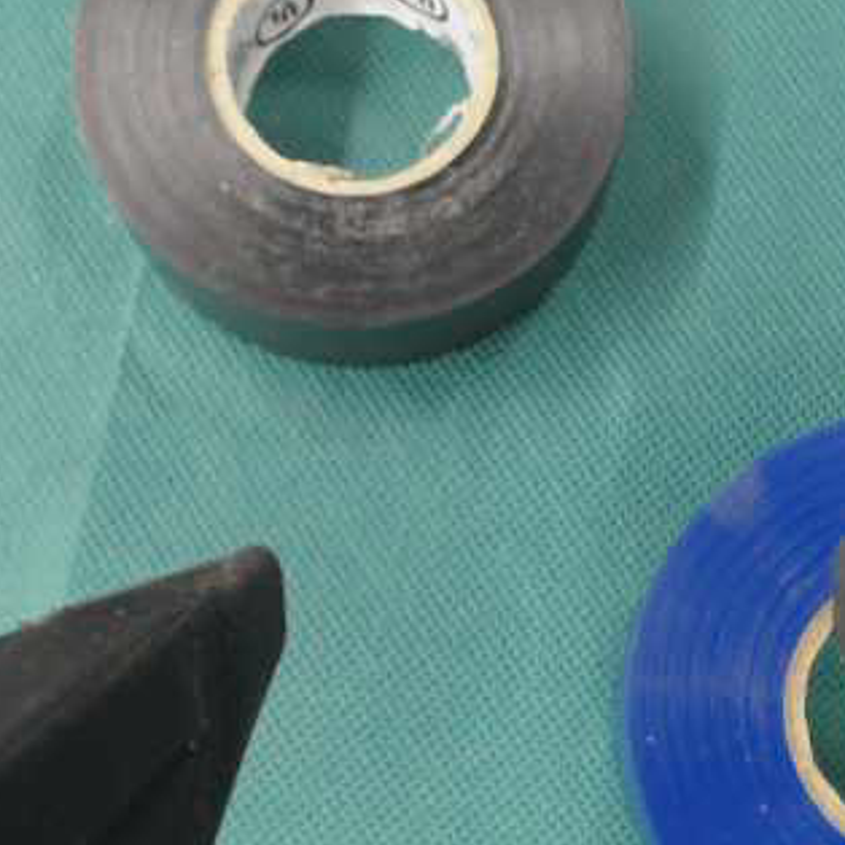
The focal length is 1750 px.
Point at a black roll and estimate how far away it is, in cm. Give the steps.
Pixel: (326, 262)
Endpoints: (79, 110), (625, 110)
Span in the image = 625 - 79 = 546 px
True span ≈ 6.8 cm
Distance = focal length × true span / span in the image = 1750 × 6.8 / 546 = 21.8 cm
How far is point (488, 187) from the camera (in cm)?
22.0
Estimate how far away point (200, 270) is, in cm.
21.6
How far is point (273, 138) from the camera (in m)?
0.239
